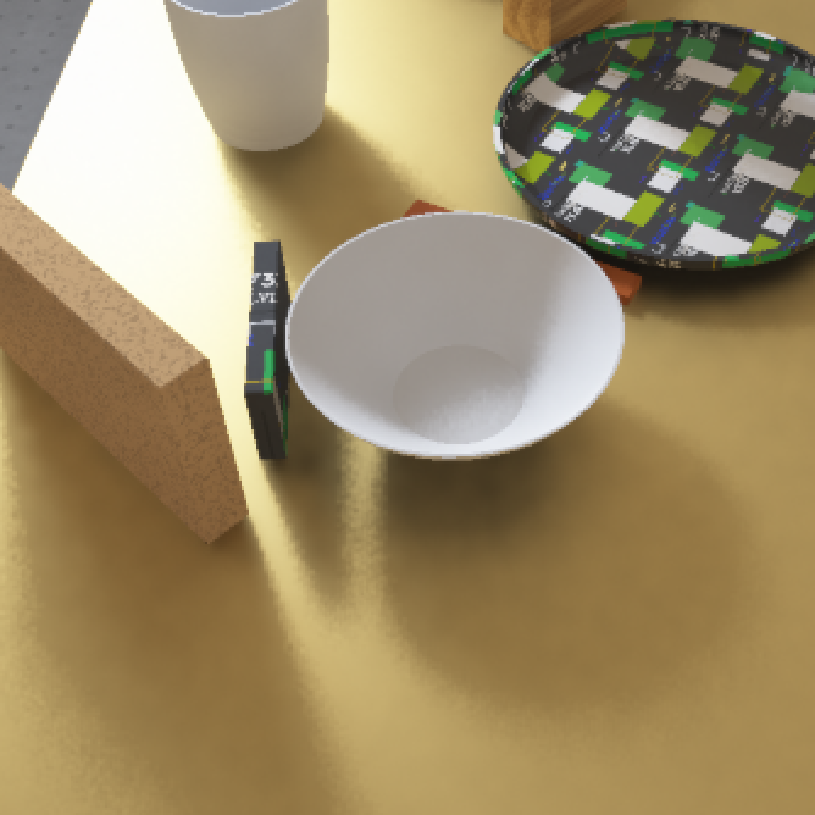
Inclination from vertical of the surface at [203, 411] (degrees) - 0°
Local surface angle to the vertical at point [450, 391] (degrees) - 90°
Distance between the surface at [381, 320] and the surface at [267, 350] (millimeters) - 65 mm
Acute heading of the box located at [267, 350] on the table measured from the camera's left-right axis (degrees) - 88°
